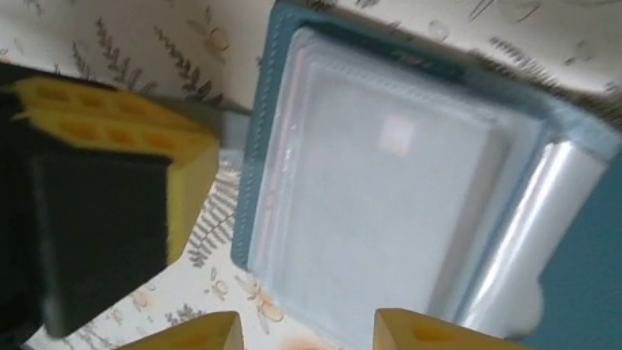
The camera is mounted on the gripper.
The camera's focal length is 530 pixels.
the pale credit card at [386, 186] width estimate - 7.2 centimetres
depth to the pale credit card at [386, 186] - 14.6 centimetres
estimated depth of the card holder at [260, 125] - 17.2 centimetres
